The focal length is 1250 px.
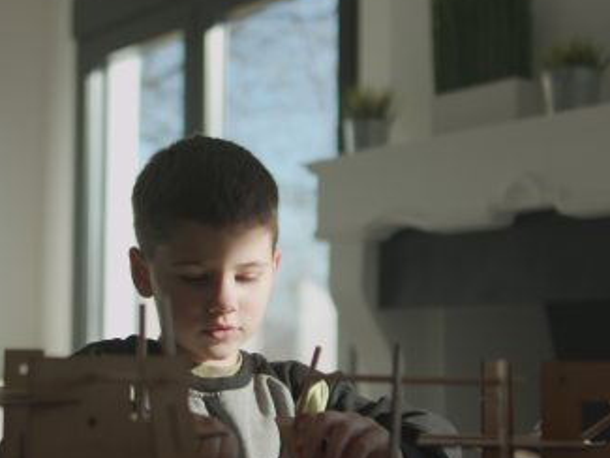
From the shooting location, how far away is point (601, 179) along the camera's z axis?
8.09ft

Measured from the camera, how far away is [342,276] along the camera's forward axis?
3.16 meters

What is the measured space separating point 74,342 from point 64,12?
1.43 meters

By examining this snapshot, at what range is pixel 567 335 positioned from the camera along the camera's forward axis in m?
2.95

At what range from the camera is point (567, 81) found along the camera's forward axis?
269cm

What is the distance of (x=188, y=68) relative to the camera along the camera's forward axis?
4.60 meters

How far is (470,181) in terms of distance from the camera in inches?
108

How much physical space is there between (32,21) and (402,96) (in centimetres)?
249

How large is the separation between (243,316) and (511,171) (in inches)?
62.6

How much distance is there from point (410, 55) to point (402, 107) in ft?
0.49

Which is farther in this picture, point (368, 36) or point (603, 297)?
point (368, 36)

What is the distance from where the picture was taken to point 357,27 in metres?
3.82

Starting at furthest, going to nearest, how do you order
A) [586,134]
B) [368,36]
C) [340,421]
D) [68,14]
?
[68,14]
[368,36]
[586,134]
[340,421]

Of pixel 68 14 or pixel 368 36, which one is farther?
pixel 68 14

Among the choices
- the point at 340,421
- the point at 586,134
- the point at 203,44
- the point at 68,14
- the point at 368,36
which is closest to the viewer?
the point at 340,421

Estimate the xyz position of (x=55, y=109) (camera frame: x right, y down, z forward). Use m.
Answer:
(-1.08, -0.51, 5.40)

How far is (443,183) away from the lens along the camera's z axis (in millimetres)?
2821

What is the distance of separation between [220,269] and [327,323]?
280cm

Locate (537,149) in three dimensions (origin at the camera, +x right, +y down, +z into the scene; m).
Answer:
(0.48, -0.17, 2.61)

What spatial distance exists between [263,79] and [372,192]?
1398 mm

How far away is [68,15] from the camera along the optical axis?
5353mm

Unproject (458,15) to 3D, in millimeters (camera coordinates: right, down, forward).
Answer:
(374, -517, 3057)

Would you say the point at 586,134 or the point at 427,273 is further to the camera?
the point at 427,273
